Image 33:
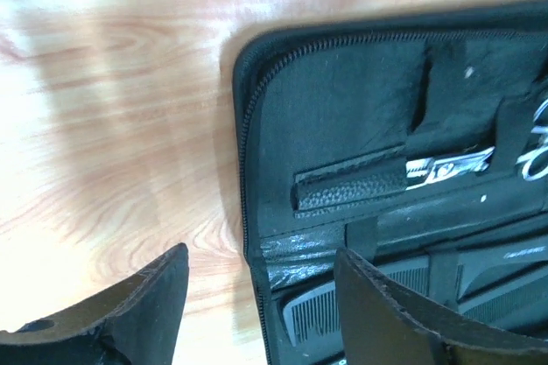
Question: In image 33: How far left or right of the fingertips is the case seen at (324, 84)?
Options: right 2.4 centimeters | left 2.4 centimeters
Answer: right 2.4 centimeters

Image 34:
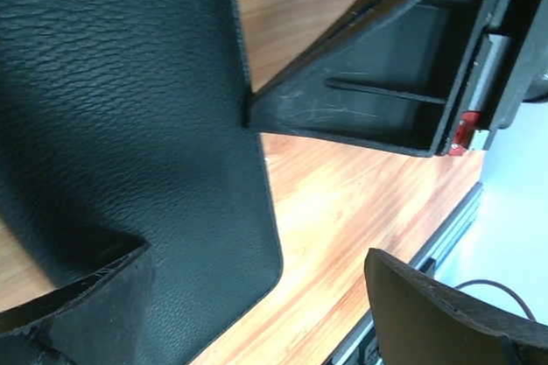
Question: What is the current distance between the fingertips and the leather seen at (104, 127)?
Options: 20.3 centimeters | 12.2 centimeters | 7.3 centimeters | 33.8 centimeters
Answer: 7.3 centimeters

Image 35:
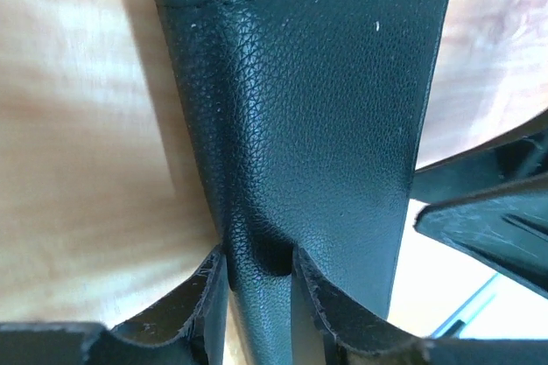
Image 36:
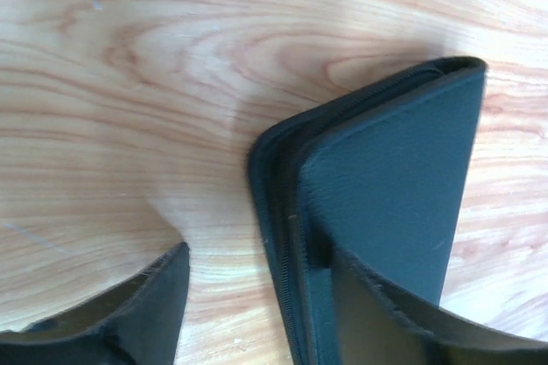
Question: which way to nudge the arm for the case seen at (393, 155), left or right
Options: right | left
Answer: right

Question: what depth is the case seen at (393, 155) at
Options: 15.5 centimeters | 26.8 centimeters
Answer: 15.5 centimeters

